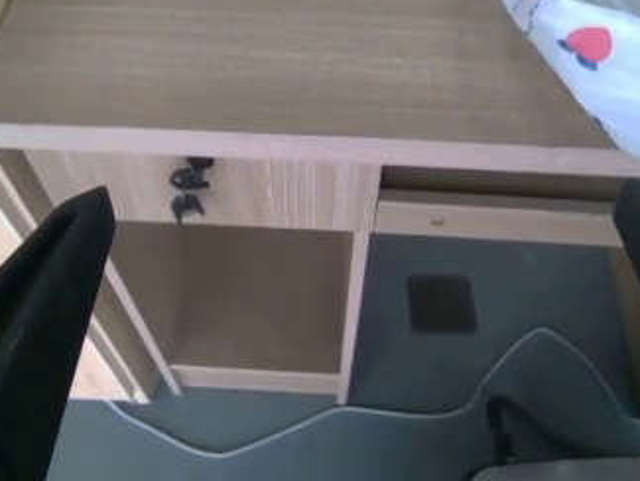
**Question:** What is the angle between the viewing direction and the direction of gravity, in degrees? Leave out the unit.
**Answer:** 32

